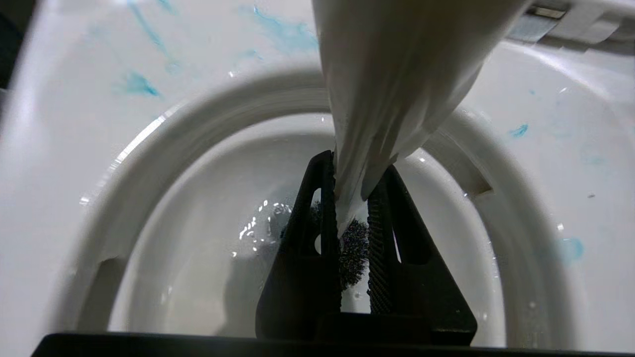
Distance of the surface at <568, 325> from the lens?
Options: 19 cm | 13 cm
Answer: 19 cm
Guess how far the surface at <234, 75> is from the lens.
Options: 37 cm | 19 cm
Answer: 19 cm
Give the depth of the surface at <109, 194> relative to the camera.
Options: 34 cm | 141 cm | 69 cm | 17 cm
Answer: 17 cm
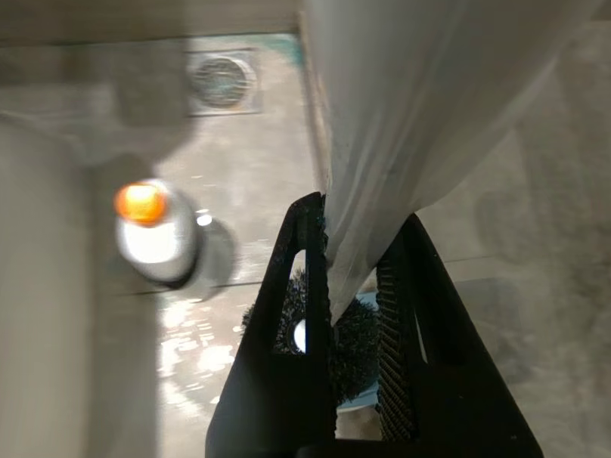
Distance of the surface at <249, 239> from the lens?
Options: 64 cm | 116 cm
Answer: 64 cm
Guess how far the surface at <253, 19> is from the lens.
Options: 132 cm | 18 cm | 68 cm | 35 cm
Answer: 68 cm
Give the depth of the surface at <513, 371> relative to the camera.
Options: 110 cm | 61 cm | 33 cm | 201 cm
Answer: 61 cm
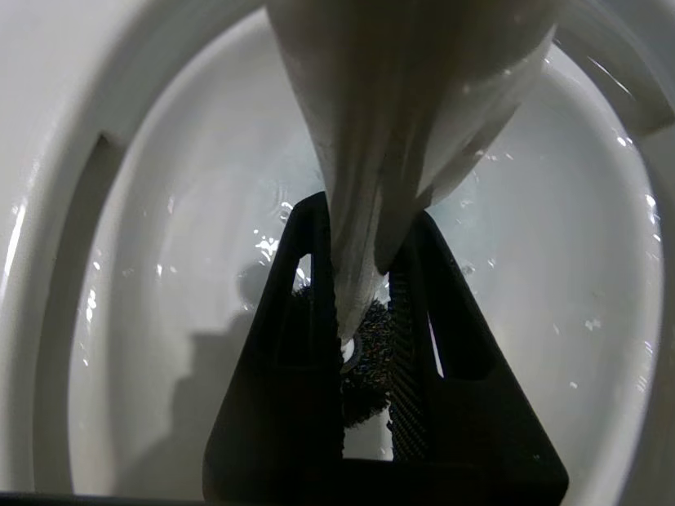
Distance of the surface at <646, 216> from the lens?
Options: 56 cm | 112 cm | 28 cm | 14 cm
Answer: 28 cm
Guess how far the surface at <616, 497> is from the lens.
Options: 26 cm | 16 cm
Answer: 26 cm
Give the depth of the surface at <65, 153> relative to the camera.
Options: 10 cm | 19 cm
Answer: 19 cm
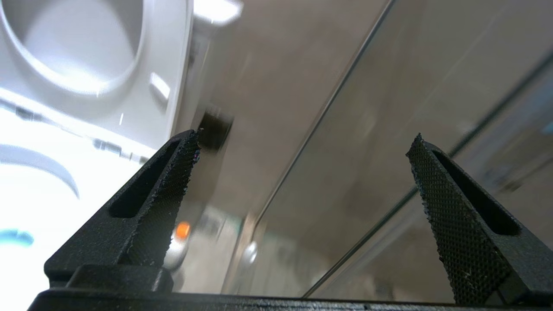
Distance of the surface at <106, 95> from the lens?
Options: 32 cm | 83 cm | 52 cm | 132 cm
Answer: 52 cm
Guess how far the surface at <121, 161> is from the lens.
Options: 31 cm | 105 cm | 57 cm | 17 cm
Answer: 57 cm
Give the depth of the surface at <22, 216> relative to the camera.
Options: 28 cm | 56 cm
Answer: 56 cm
